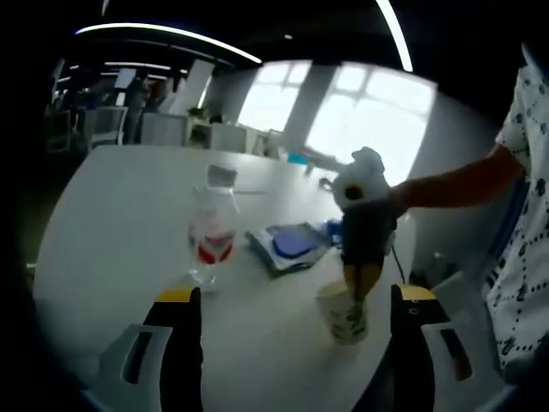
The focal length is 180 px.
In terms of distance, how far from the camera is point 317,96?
273.4cm

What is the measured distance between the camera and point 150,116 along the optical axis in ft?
2.944

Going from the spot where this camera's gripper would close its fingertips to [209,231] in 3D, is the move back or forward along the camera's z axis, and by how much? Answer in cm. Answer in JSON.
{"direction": "forward", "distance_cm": 5.7}

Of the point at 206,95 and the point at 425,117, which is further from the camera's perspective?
the point at 206,95

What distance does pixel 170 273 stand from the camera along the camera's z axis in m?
0.220

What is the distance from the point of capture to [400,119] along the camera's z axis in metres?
2.009

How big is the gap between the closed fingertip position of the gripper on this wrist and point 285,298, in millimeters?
175

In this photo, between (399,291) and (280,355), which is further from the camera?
(280,355)

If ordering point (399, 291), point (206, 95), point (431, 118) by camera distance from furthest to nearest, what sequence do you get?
1. point (206, 95)
2. point (431, 118)
3. point (399, 291)

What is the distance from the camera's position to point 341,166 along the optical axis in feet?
8.716

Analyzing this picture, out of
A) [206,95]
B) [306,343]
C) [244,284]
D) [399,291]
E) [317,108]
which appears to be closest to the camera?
[399,291]

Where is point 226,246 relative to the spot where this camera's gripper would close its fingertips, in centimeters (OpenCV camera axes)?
(-7.3, -0.8, 7.9)

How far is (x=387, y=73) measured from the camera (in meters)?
1.948

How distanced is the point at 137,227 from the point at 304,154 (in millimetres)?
2997

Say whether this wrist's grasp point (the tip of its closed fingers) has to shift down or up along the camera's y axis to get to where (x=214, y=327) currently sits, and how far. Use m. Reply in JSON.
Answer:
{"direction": "down", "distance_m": 0.096}

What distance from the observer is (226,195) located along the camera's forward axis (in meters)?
0.183

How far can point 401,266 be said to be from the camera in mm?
512

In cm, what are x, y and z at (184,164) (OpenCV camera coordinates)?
(-43.3, -19.1, 63.6)

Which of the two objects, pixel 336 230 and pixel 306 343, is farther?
pixel 336 230

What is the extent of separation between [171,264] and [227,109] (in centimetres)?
498.8

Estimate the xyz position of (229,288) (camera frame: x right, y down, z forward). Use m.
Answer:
(-0.093, 0.118, 0.248)

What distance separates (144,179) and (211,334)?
0.484m

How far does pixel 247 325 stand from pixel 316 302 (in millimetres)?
129

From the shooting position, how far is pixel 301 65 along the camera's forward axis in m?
2.822

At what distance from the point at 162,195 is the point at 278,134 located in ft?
6.078

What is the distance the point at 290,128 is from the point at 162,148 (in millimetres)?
2773

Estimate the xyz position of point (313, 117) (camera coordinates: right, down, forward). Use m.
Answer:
(0.391, -1.620, 2.838)
